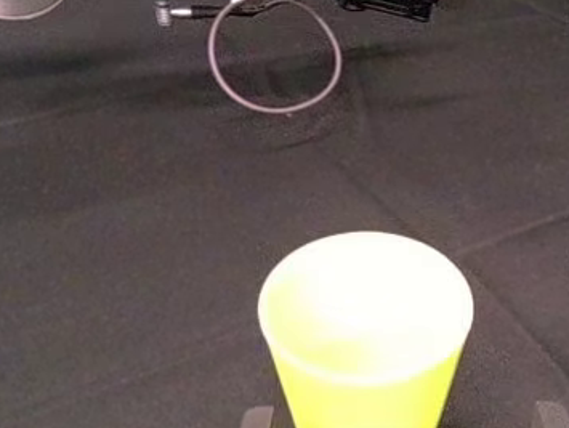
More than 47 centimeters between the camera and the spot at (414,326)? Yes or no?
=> No.
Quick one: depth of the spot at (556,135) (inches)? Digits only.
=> 16.1
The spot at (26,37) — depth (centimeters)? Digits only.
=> 60.2
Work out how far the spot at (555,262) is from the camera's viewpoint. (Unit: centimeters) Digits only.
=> 31.0
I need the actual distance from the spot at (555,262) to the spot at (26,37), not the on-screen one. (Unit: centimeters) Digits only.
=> 50.5
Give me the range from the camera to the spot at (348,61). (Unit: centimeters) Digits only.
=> 52.5
